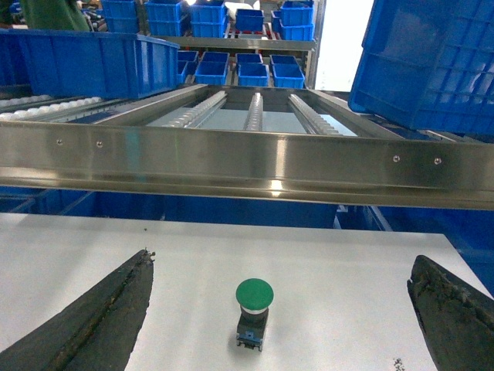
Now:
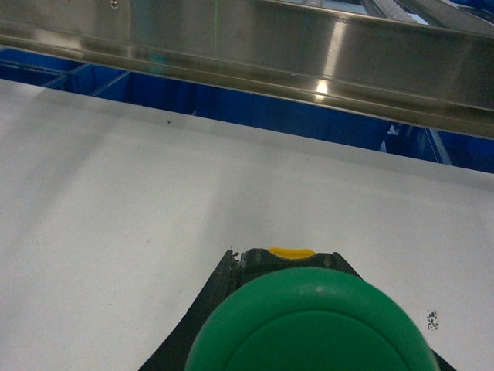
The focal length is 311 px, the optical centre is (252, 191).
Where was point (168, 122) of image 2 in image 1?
[145, 230]
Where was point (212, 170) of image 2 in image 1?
[189, 266]
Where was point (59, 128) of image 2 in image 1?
[43, 249]
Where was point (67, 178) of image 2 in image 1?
[55, 293]
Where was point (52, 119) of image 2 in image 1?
[36, 241]
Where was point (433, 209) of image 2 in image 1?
[380, 269]
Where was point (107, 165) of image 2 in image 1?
[93, 275]
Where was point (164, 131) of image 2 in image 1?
[142, 237]
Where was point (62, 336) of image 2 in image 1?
out of view
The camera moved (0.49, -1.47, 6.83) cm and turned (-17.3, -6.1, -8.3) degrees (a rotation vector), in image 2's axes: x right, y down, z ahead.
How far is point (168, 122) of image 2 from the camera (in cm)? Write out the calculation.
Match in image 1: (145, 230)
Lens distortion: small
With the camera's turn undone = (145, 230) rotated by (17.3, 6.1, 8.3) degrees = (182, 122)
Disparity in x = 182 - 168 = 14 px
Pixels from centre = 182 - 252 = -70 px
Depth = (focal length * move right - pixels from centre * move ahead) / disparity = (311 * 0.49 - (-70) * 6.83) / 14 = (152.39 - (-478.1)) / 14 = 630.49 / 14 = 45.0 cm
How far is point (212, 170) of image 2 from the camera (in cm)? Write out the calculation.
Match in image 1: (189, 266)
Lens distortion: small
With the camera's turn undone = (189, 266) rotated by (17.3, 6.1, 8.3) degrees = (221, 163)
Disparity in x = 221 - 212 = 9 px, too small to triangulate
Depth by eye ≈ 39.3 cm
